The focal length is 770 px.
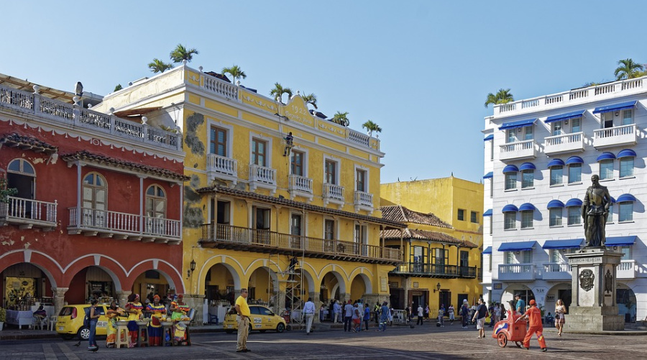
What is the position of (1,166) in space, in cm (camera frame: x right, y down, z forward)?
(-1151, -48, 2750)

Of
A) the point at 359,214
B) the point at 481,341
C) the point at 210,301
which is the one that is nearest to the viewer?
the point at 481,341

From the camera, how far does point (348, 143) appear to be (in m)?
44.7

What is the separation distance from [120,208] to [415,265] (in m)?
26.9

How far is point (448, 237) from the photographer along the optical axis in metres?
56.4

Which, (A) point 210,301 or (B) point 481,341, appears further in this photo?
(A) point 210,301

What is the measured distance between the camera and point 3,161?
2759cm

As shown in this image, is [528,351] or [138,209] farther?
[138,209]

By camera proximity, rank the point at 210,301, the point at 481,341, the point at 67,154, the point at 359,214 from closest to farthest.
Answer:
the point at 481,341
the point at 67,154
the point at 210,301
the point at 359,214

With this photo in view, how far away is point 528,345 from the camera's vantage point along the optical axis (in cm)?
2094

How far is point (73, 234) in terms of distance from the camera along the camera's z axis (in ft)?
96.8

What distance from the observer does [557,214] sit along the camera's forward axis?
47.9 meters

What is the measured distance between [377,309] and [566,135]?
1606 centimetres

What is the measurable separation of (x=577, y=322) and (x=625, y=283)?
18.3m

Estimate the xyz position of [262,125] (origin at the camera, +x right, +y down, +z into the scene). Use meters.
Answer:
(-3.06, -2.74, 38.75)

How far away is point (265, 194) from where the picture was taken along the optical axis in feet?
127

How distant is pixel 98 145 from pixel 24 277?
19.3 ft

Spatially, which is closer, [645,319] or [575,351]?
[575,351]

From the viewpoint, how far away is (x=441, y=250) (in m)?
56.1

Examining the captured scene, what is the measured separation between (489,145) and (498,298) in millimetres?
11045

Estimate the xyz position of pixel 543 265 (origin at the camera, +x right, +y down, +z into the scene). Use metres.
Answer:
(13.65, 5.29, 47.75)

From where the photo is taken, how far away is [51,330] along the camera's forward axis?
28.2 meters

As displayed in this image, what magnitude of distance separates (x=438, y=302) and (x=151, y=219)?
1146 inches
